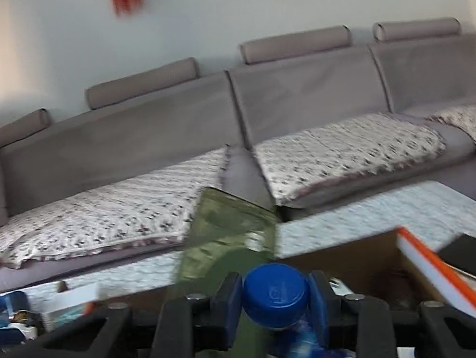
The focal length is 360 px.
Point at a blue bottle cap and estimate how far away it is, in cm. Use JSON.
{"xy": [274, 288], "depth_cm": 13.1}
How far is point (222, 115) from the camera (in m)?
1.653
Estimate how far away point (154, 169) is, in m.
1.631
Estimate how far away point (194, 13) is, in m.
1.590
